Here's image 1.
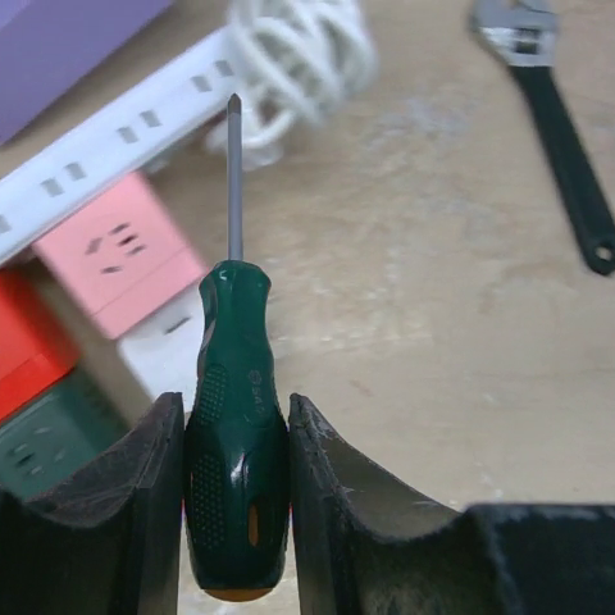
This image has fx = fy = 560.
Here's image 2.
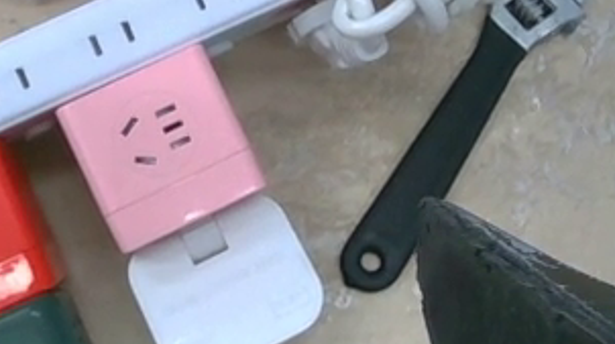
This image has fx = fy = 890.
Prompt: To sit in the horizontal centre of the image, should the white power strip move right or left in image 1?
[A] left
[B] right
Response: B

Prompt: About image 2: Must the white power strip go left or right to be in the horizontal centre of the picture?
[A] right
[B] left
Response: A

